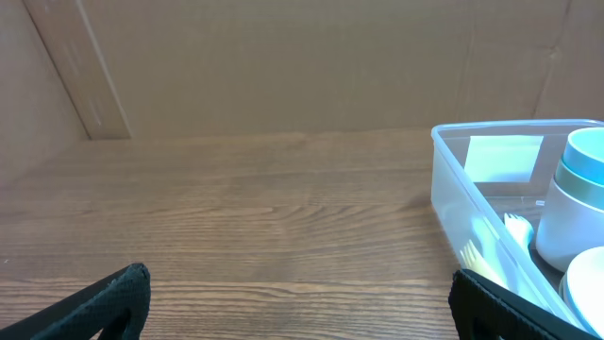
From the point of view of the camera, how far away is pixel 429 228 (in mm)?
354

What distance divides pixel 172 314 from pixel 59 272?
16.0 centimetres

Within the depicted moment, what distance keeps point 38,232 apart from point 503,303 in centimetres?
51.5

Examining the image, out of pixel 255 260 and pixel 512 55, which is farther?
pixel 512 55

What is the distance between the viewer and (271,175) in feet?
1.58

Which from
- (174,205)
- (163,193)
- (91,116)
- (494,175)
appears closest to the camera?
(494,175)

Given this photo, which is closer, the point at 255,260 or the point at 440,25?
the point at 255,260

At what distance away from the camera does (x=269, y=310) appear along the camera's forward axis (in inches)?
10.88

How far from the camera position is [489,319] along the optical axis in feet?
0.25

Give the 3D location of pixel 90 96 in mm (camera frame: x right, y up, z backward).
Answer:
(-428, 149, -608)

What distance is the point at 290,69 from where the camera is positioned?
554 millimetres

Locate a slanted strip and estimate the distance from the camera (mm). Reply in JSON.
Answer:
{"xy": [85, 76], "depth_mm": 586}

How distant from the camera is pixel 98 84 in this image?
59.2 cm

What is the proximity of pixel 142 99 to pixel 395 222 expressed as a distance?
0.53 meters

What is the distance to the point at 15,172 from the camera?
20.68 inches

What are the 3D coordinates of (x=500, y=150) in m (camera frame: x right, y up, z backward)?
(0.232, 0.024, -0.358)

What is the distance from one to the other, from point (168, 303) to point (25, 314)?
0.448 feet

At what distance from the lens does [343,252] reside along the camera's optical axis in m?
0.33
